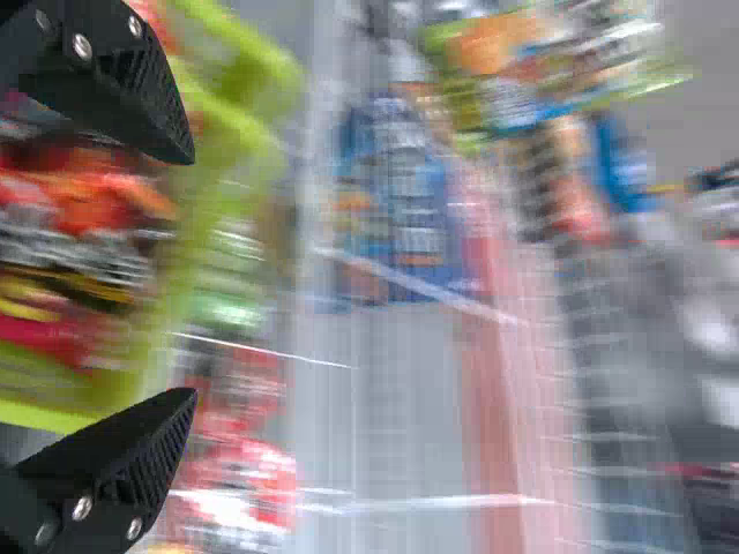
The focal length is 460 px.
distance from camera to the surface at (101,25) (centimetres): 10
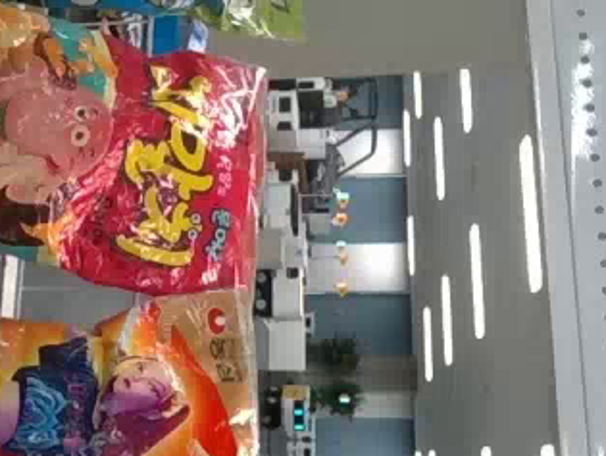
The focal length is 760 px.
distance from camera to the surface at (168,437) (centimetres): 37
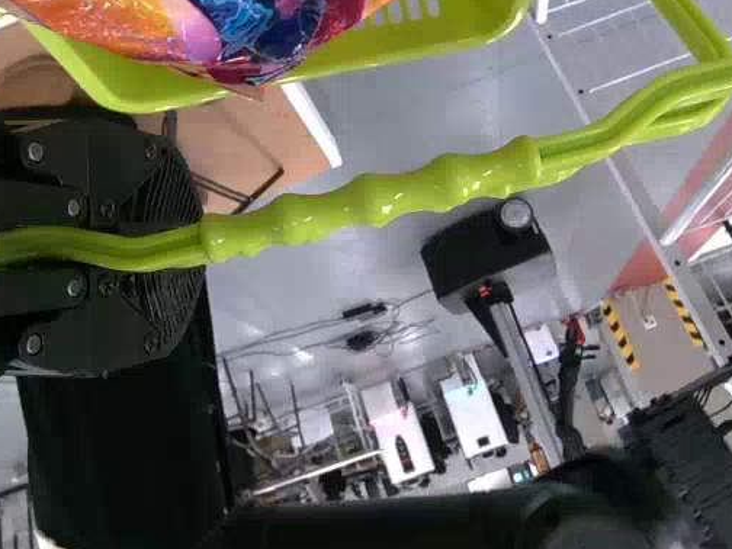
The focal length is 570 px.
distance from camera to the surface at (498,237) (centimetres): 257
